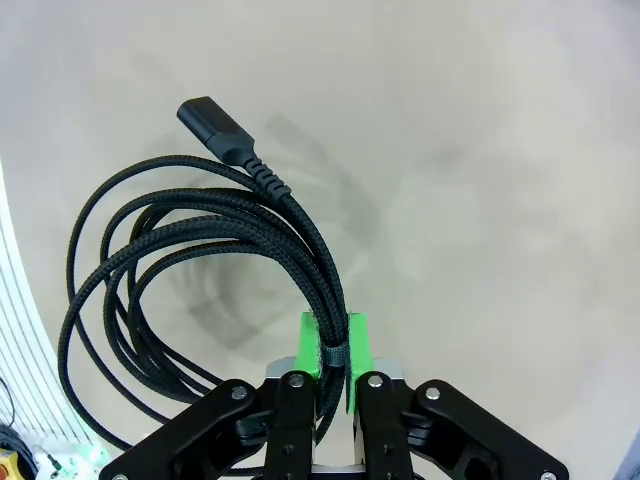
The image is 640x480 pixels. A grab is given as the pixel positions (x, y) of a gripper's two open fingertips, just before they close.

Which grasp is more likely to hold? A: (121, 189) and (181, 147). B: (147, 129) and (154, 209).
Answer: B

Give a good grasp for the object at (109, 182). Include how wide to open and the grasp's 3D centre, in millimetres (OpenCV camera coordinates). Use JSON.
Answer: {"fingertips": [[149, 140], [163, 192]], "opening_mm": 28, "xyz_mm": [-84, -41, 168]}

